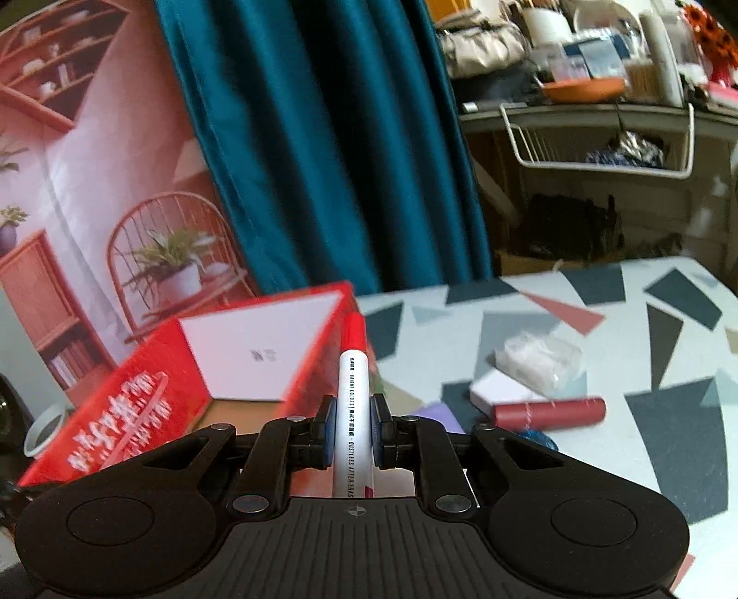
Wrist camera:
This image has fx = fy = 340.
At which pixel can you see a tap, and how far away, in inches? Not in this picture.
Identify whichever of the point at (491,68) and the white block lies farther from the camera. The point at (491,68).
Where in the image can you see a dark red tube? (550,413)
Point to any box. (152,391)
